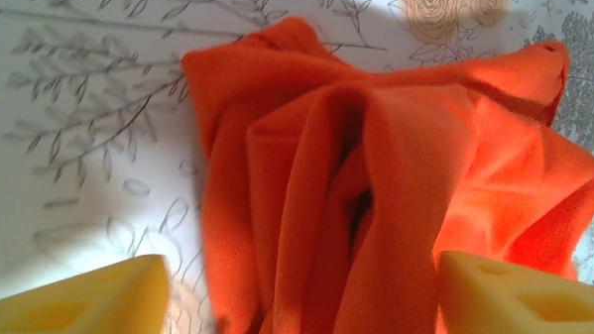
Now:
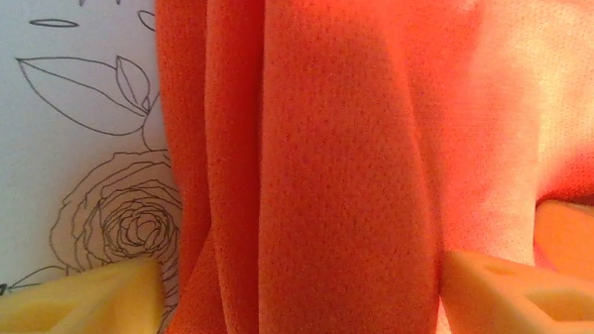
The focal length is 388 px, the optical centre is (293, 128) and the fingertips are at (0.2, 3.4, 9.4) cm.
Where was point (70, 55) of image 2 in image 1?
[72, 223]
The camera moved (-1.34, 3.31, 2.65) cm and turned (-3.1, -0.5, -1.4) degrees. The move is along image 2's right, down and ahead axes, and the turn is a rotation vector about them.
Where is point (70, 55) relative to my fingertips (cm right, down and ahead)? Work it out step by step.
In image 1: (72, 223)
Lens distortion: small
Corrected for the turn = (72, 223) rotated by (3.1, 0.5, 1.4) degrees = (77, 195)
Shift in y = 195 - 55 = 140 px
Pixels from centre = 195 - 128 = 67 px
Depth = (focal length * move down - pixels from centre * move ahead) / shift = (388 * 3.31 - 67 * 2.65) / 140 = (1284.28 - 177.55) / 140 = 1106.73 / 140 = 7.9 cm
Right of the camera = (x - centre x) * depth / focal length = (70 - 293) * 7.9 / 388 = -4.5 cm
Down from the camera = (y - centre y) * depth / focal length = (55 - 128) * 7.9 / 388 = -1.5 cm
Offset = (right, down, depth) - fingertips = (-4.5, -1.5, 7.9) - (0.2, 3.4, 9.4) = (-4.7, -4.9, -1.5) cm
Would closing now pinch that exact spot? no
